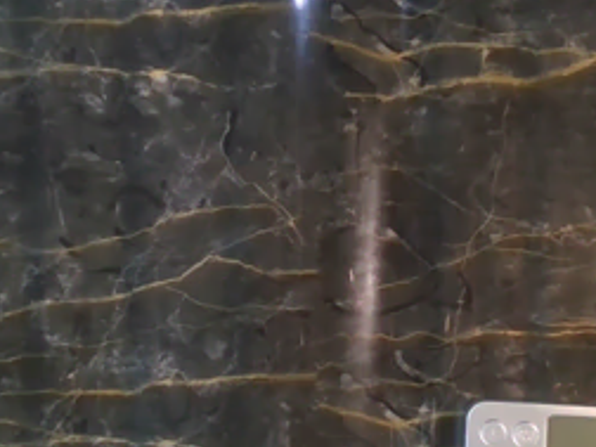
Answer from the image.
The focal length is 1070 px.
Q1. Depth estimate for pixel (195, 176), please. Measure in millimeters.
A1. About 422 millimetres

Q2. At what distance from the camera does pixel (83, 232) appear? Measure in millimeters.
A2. About 423 millimetres

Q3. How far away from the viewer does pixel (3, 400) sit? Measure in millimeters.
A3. About 422 millimetres

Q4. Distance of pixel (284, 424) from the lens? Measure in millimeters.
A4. About 417 millimetres

